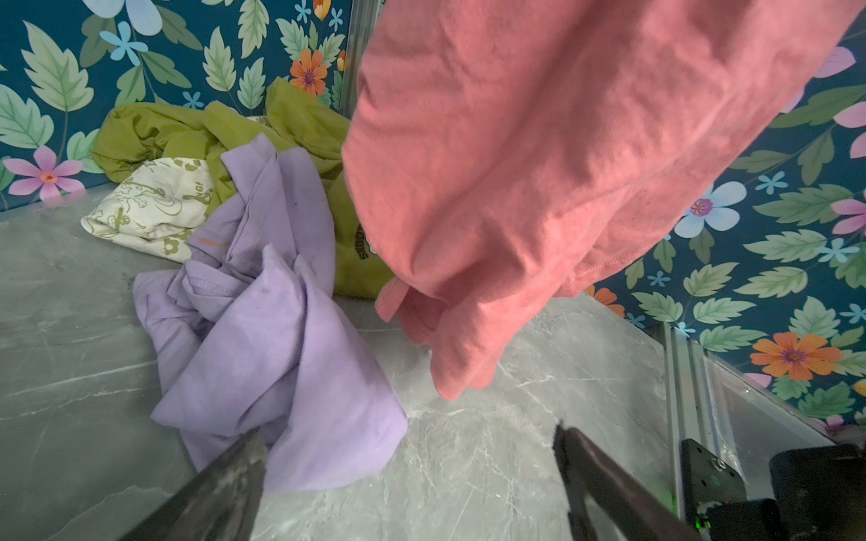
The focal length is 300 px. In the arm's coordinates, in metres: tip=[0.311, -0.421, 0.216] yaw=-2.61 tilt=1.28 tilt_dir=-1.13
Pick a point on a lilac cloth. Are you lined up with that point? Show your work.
Lilac cloth: at (263, 327)
Going straight down, the gripper lands: below the image
Gap right in the image ≈ -0.080 m
Gap up in the image ≈ 0.097 m
Image right, in the arm's axes = (cos(yaw), sin(yaw)) = (cos(-2.61), sin(-2.61)) = (-0.862, -0.507)
Image up, in the arm's axes = (-sin(yaw), cos(yaw)) = (0.507, -0.862)
Move = gap right · image right + gap up · image up = -0.080 · (-0.862, -0.507) + 0.097 · (0.507, -0.862) = (0.118, -0.043) m
Target = tip + move = (0.311, -0.421) + (0.118, -0.043) = (0.429, -0.464) m
Distance to move = √(0.118² + (-0.043)²) = 0.126 m
Lined up (within 0.02 m)? 0.126 ≥ 0.02, so no
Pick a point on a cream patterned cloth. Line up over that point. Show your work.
Cream patterned cloth: at (149, 205)
Going straight down, the gripper lands: below the image
Gap right in the image ≈ -0.229 m
Gap up in the image ≈ 0.226 m
Image right, in the arm's axes = (cos(yaw), sin(yaw)) = (cos(-2.61), sin(-2.61)) = (-0.862, -0.507)
Image up, in the arm's axes = (-sin(yaw), cos(yaw)) = (0.507, -0.862)
Move = gap right · image right + gap up · image up = -0.229 · (-0.862, -0.507) + 0.226 · (0.507, -0.862) = (0.312, -0.079) m
Target = tip + move = (0.311, -0.421) + (0.312, -0.079) = (0.623, -0.500) m
Distance to move = √(0.312² + (-0.079)²) = 0.322 m
Lined up already (within 0.02 m)? 0.322 ≥ 0.02, so no
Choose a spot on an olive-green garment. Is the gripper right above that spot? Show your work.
Olive-green garment: at (186, 136)
Going straight down, the gripper lands: below the image
Gap right in the image ≈ -0.246 m
Gap up in the image ≈ 0.336 m
Image right, in the arm's axes = (cos(yaw), sin(yaw)) = (cos(-2.61), sin(-2.61)) = (-0.862, -0.507)
Image up, in the arm's axes = (-sin(yaw), cos(yaw)) = (0.507, -0.862)
Move = gap right · image right + gap up · image up = -0.246 · (-0.862, -0.507) + 0.336 · (0.507, -0.862) = (0.382, -0.165) m
Target = tip + move = (0.311, -0.421) + (0.382, -0.165) = (0.693, -0.586) m
Distance to move = √(0.382² + (-0.165)²) = 0.416 m
Lined up (within 0.02 m)? 0.416 ≥ 0.02, so no
